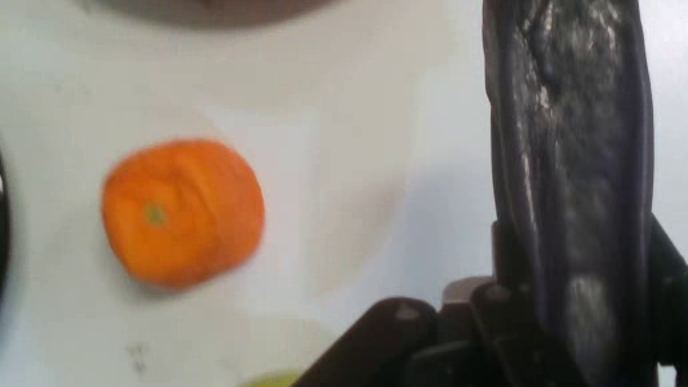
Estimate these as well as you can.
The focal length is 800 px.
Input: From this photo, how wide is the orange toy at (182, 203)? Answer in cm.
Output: 6.3 cm.
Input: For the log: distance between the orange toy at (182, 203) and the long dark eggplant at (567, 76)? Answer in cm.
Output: 19.0 cm.
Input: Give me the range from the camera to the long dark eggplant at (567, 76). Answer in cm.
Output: 16.7 cm.
